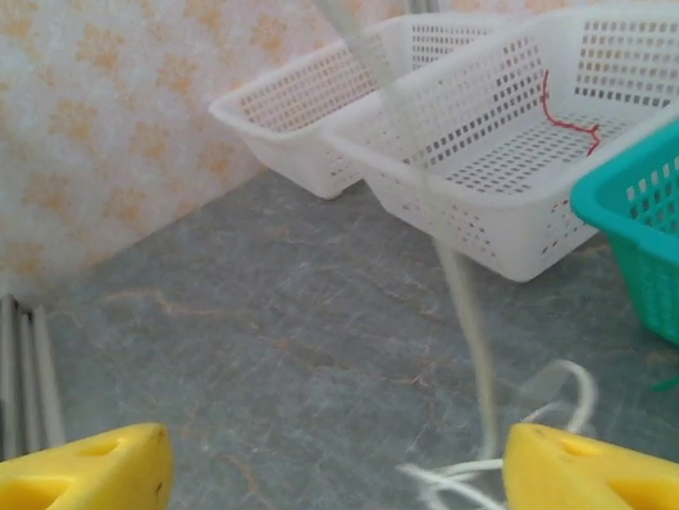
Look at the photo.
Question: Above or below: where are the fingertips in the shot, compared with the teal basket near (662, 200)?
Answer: The fingertips appear below the teal basket near (662, 200) in the shot.

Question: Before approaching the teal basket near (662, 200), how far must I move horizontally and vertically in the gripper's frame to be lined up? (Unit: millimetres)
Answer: Move 207 mm right and 32 mm down.

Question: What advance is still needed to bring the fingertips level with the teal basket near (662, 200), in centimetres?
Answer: Close to 23.3 cm.

